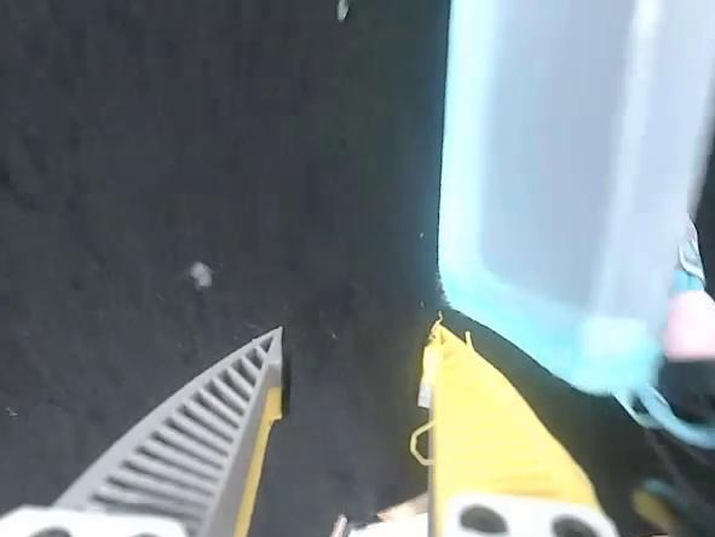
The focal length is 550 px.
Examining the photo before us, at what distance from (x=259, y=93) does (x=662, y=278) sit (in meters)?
0.180

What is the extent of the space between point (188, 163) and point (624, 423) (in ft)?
0.761

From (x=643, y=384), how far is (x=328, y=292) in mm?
148

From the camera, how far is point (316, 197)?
25.5cm

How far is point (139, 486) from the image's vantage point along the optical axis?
0.273ft

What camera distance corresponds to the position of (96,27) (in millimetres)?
245

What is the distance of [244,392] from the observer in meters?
0.109

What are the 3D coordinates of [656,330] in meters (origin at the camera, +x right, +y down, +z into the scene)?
(0.077, 0.016, 0.144)

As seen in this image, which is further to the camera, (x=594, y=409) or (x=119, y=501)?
(x=594, y=409)

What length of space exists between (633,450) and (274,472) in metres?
0.170

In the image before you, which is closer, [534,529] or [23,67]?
[534,529]

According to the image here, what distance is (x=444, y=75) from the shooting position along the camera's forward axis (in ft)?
0.795

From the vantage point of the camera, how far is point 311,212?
10.09 inches

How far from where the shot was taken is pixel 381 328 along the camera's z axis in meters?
0.265

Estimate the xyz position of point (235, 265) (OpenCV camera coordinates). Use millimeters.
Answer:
(-59, -1, 263)

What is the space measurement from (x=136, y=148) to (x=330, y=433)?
166mm

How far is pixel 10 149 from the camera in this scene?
0.846ft

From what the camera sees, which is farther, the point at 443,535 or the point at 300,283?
the point at 300,283

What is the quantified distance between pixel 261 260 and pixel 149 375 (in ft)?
0.273

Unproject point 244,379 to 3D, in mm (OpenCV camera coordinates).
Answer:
(-23, 23, 112)

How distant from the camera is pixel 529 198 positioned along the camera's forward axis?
152 millimetres
